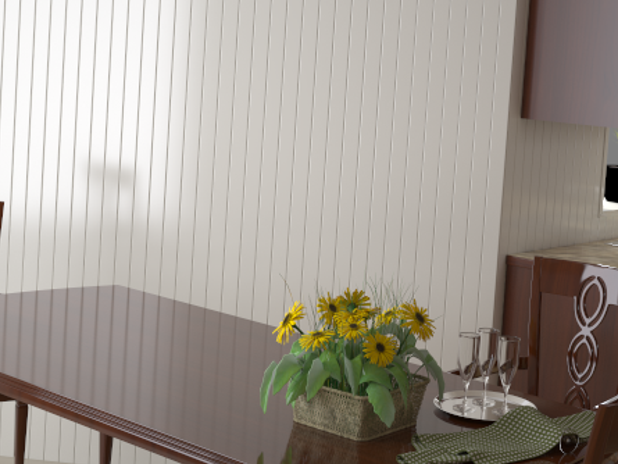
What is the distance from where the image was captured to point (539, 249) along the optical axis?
4.09 metres

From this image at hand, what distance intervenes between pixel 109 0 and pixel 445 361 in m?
1.61

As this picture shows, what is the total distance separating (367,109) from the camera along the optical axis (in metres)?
3.93

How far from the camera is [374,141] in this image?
394 cm

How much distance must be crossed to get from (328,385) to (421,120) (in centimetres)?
176

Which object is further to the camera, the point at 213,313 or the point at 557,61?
the point at 557,61

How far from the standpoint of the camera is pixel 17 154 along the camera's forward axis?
417 centimetres

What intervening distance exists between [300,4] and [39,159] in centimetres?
102

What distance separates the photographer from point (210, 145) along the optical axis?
404 cm

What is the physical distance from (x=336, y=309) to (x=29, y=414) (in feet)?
7.45

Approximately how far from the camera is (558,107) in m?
3.80

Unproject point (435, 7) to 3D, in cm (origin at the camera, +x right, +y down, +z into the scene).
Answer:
(40, -71, 384)

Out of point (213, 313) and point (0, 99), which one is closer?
point (213, 313)

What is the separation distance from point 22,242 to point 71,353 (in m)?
1.60

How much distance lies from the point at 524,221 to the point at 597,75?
570 millimetres

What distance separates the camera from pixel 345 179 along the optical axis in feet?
13.0

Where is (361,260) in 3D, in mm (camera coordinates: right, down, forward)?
(172, 91, 3995)

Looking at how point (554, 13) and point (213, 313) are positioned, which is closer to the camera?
point (213, 313)

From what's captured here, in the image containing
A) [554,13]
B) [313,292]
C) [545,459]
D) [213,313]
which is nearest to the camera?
[545,459]

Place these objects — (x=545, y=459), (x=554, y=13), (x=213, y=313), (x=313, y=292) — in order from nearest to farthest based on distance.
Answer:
(x=545, y=459) < (x=213, y=313) < (x=554, y=13) < (x=313, y=292)

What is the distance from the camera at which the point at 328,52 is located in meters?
3.93

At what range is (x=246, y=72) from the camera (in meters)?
3.98

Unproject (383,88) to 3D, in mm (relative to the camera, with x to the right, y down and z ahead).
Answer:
(240, -460, 3907)
